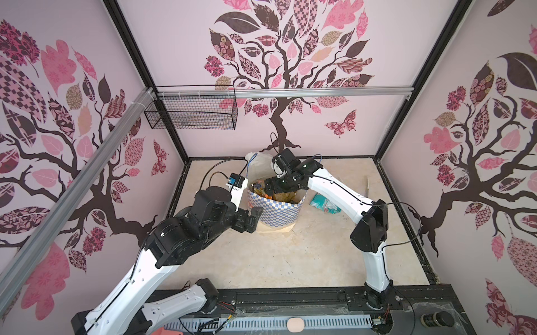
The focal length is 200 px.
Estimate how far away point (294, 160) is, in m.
0.672
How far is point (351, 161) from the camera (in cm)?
121.6
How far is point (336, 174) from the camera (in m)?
1.159
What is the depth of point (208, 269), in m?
0.838
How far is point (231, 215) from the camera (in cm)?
50.9
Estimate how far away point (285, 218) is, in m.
0.820
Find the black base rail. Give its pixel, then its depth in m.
(400, 314), 0.740 m
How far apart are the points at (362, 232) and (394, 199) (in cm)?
73.2
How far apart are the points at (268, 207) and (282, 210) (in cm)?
5.6
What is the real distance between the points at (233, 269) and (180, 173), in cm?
69.4
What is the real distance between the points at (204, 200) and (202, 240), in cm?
8.5
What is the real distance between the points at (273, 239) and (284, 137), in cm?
58.2
